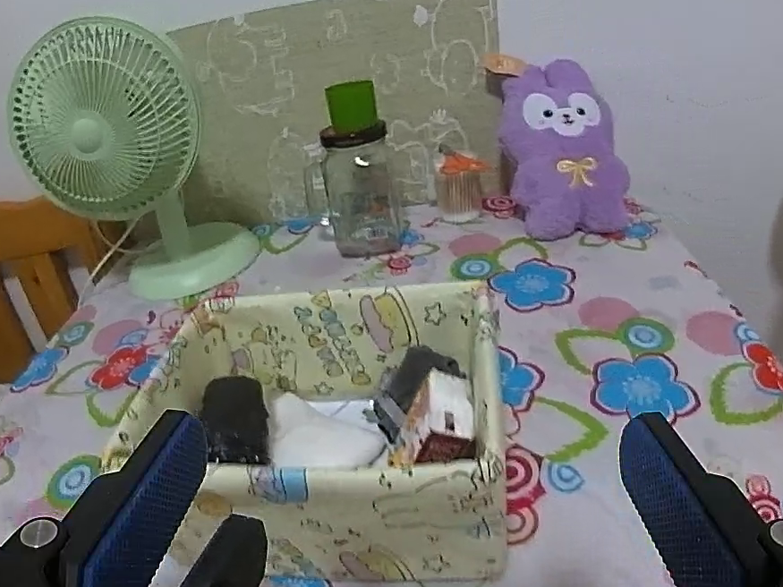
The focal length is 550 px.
Reading the photo left to right like a line of English text, do you come to the purple plush rabbit before or after the photo's centre?
=> after
If this photo were mirrored side-to-side, on which side of centre would the purple plush rabbit be: left or right?
=> left
